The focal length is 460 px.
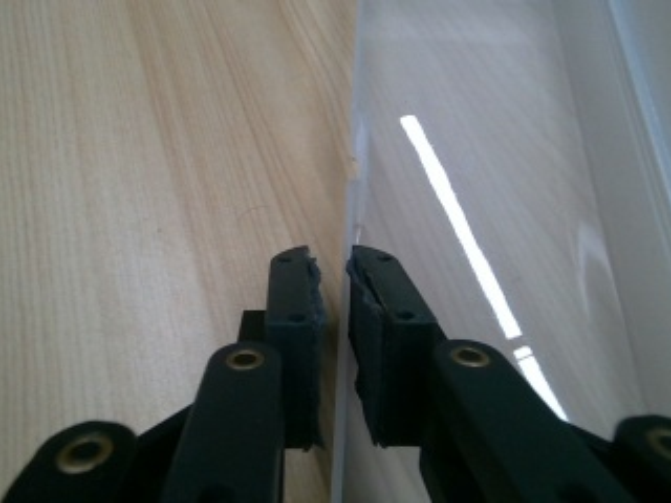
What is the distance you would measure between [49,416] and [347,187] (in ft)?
0.315

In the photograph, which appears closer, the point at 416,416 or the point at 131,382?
the point at 416,416

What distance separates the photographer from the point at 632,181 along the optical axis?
0.134 metres

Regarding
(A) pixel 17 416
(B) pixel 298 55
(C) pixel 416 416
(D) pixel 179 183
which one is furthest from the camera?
(B) pixel 298 55

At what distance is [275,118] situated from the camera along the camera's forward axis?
0.142 metres

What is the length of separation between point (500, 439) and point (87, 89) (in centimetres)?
15.7

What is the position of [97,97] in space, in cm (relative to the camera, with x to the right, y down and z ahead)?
(-7.9, -5.1, 14.4)

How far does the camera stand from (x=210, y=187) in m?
0.130

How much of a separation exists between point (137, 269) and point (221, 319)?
28mm

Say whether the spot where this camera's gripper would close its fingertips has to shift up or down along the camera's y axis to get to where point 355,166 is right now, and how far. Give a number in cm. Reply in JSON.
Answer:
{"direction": "up", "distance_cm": 3.1}

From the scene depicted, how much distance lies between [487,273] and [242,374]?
0.079 meters

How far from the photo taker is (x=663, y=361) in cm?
11.3

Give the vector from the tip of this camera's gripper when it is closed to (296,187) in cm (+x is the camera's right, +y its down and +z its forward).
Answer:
(-1.0, -2.5, 1.9)

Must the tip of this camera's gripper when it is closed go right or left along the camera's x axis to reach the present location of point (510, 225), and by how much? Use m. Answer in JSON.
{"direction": "right", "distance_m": 0.049}

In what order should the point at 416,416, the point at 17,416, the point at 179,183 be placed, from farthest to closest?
1. the point at 179,183
2. the point at 17,416
3. the point at 416,416

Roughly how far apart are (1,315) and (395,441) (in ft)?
0.345

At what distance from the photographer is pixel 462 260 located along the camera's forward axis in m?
0.122

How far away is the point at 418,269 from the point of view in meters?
0.121

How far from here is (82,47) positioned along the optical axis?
154mm

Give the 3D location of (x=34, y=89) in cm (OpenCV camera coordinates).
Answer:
(-10.2, -5.5, 14.5)

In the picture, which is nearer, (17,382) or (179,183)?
(17,382)

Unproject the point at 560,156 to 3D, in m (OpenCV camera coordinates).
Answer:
(0.065, -0.028, 0.138)

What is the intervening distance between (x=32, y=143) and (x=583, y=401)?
168mm

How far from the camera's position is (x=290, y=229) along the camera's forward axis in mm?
125

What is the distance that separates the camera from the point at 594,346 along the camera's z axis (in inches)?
4.47

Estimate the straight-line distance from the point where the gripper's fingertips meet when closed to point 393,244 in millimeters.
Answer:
22

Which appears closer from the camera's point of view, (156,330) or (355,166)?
(156,330)
